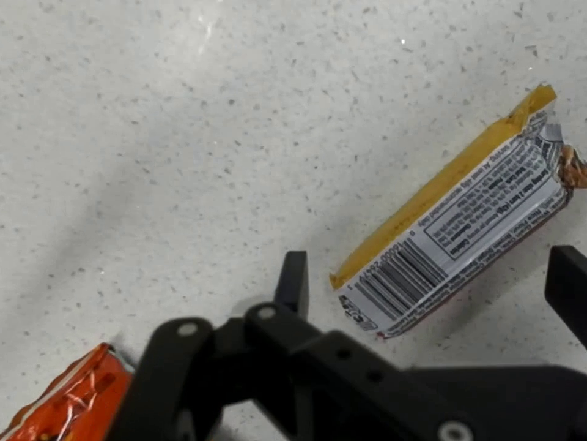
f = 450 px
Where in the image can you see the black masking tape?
no black masking tape visible
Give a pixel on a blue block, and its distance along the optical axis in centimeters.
not in view
